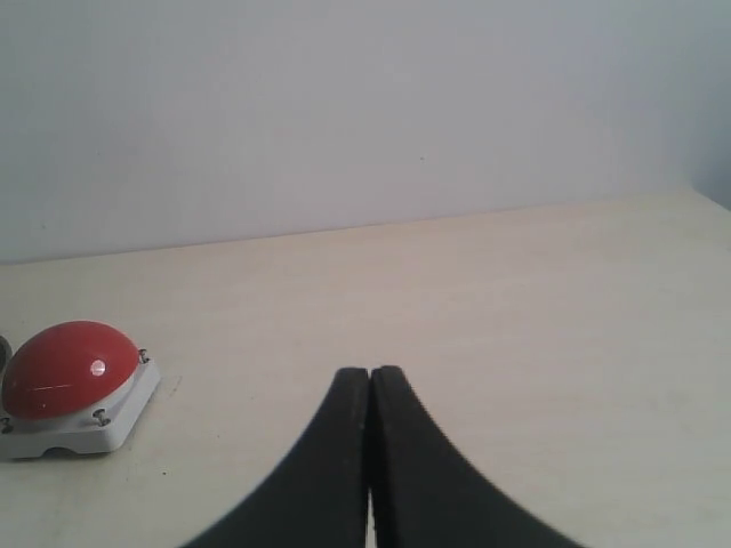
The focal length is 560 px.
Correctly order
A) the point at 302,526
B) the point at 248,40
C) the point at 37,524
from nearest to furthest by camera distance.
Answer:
the point at 302,526
the point at 37,524
the point at 248,40

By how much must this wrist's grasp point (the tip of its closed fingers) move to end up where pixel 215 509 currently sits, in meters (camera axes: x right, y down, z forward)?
(-0.092, 0.123, 0.227)

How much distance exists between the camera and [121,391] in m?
0.400

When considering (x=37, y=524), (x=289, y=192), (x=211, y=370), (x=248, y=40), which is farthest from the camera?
(x=289, y=192)

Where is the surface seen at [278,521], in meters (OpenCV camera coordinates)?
(-0.010, 0.031, 0.066)

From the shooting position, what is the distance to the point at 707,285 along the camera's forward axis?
0.518 meters

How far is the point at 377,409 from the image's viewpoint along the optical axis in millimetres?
97

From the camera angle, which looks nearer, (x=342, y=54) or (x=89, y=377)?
(x=89, y=377)

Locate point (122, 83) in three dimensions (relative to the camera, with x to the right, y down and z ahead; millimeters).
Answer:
(-256, -181, 604)

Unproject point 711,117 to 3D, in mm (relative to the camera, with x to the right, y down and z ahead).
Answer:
(407, -160, 666)

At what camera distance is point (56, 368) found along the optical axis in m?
0.384

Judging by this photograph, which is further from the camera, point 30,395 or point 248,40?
point 248,40

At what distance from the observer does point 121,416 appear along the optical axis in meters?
0.392

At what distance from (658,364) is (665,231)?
0.805 feet

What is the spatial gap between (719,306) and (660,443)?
0.615 ft

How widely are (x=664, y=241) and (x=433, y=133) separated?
0.898ft

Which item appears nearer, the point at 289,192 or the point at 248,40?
the point at 248,40

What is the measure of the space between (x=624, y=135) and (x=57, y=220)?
67.9 centimetres

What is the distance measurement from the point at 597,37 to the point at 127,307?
573 mm

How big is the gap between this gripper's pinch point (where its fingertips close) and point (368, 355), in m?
0.355

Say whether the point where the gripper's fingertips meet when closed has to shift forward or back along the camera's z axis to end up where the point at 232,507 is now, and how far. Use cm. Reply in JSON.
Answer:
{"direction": "forward", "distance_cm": 22.7}

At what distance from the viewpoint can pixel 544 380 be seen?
424 mm

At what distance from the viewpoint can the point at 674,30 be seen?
0.613 metres

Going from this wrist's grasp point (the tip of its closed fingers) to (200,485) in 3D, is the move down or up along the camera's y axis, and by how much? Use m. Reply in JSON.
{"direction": "down", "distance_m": 0.116}

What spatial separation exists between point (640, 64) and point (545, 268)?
0.262 metres

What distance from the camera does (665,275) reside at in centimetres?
54.1

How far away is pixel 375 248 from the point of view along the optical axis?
649mm
